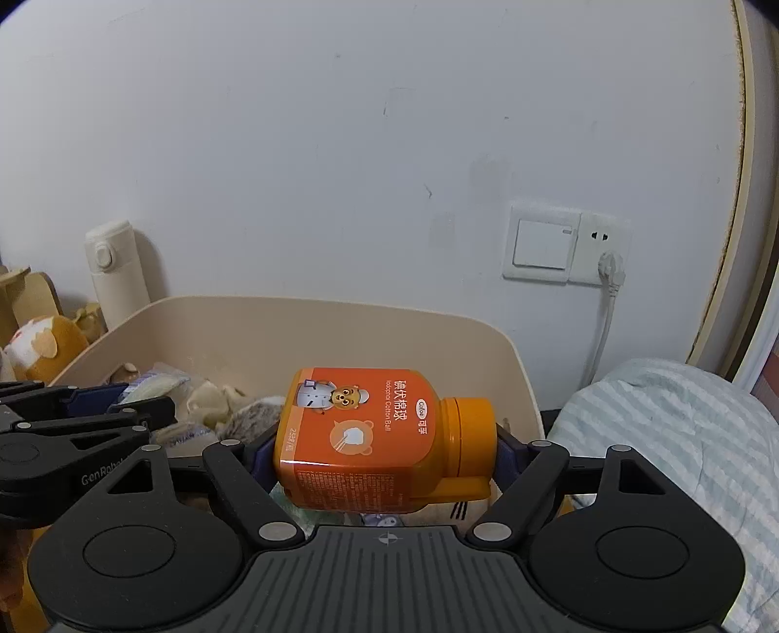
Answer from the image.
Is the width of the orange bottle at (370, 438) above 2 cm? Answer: Yes.
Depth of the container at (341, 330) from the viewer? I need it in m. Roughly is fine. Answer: 0.27 m.
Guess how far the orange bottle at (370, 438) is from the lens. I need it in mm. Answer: 108 mm.
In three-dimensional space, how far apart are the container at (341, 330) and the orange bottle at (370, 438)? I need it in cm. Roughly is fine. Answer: 17 cm.
